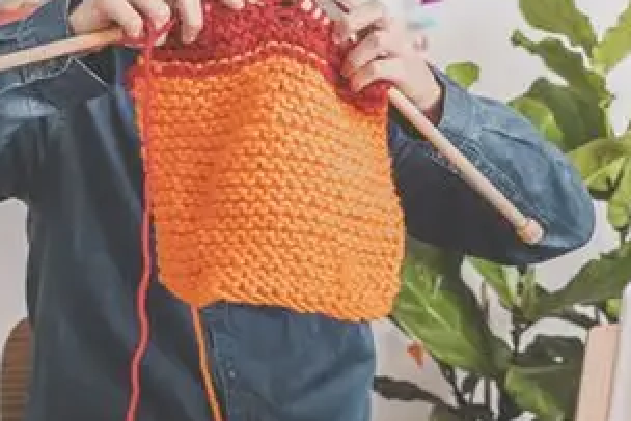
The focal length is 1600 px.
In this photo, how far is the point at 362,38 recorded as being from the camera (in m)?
1.42

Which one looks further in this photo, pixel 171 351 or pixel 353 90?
pixel 171 351

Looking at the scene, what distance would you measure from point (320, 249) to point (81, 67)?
0.30 meters

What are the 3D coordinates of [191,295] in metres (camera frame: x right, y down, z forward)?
(-0.11, 0.08, 1.42)

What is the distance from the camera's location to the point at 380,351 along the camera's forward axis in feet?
10.8

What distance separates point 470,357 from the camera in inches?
114

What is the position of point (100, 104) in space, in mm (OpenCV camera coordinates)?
(-246, -121, 1827)

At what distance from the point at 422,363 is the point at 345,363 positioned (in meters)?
1.35

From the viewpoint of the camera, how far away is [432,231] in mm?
1876

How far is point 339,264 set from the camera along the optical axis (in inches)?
54.8

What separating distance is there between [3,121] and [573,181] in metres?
0.61

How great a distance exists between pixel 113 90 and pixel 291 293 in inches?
18.6

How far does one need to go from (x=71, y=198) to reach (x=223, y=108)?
0.47m

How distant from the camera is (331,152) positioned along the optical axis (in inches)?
54.7

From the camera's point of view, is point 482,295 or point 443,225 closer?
point 443,225

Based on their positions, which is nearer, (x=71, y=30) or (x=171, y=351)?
(x=71, y=30)

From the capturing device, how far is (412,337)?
2885mm

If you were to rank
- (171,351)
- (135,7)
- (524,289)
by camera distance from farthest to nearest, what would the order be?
(524,289), (171,351), (135,7)

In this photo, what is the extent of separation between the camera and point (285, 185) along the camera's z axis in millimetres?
1368

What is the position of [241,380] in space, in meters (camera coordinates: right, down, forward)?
(-0.08, 0.18, 1.74)

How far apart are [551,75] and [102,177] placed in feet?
5.33

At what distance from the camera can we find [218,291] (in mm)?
1378

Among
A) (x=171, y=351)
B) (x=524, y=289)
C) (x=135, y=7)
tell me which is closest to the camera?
(x=135, y=7)
